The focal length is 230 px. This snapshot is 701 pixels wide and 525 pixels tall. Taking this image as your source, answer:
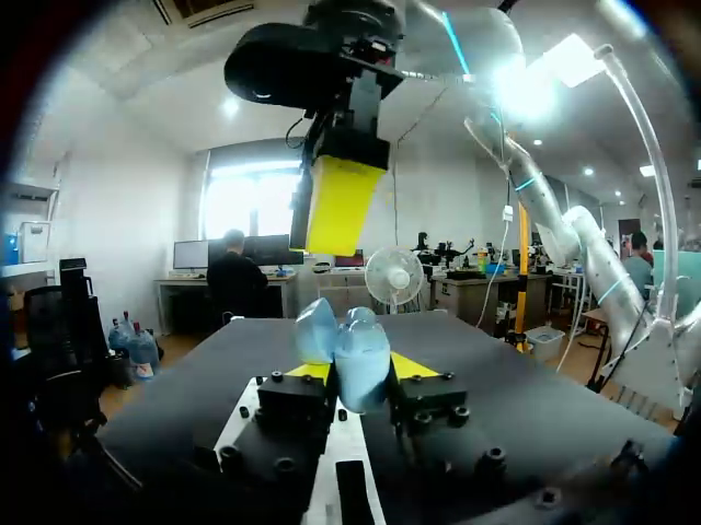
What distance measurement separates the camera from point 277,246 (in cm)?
230.8

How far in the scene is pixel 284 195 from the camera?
9.167ft

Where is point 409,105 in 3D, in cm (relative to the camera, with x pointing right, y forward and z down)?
(54.2, 207.7, -181.6)

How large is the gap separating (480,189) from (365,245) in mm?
1889

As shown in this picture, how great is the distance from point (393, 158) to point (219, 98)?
2.283 m

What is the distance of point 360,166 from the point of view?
0.257ft

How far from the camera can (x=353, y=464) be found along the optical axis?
0.124m

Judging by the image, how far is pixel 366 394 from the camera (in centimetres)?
8.5

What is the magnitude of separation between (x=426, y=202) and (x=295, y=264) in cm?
182.3

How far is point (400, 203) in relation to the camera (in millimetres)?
2836

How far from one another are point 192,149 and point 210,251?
161.4 cm

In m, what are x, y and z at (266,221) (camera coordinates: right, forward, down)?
(-1.224, 2.792, -0.600)

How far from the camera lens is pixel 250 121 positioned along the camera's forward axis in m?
2.106

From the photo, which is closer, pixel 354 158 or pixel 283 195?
pixel 354 158

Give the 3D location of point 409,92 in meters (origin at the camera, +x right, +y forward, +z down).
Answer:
(0.505, 1.858, -1.830)

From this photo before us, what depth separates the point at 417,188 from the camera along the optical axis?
2839 mm

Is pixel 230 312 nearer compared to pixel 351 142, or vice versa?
pixel 351 142

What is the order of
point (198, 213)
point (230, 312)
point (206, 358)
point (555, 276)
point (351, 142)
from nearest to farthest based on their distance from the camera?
point (351, 142)
point (206, 358)
point (230, 312)
point (555, 276)
point (198, 213)

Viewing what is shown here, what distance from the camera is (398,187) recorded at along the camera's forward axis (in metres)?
2.822

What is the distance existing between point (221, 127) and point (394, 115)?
2113 mm

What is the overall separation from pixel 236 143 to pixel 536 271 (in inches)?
149.74

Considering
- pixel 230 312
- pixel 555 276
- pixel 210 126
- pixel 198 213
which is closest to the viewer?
pixel 230 312

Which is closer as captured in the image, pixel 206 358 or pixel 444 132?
pixel 206 358
